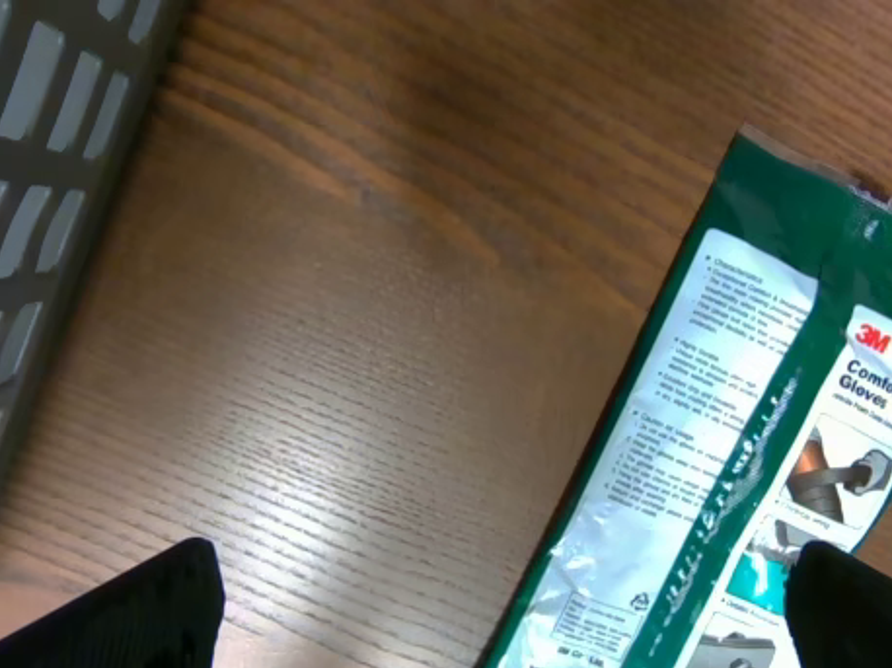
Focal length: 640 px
1. Starting at the middle of the photo, does the path to the long green pack head away from or towards the right border?
A: away from B: towards
B
2. Which side of the long green pack would you tap to send it away from the middle of the picture, left or right?
A: right B: left
B
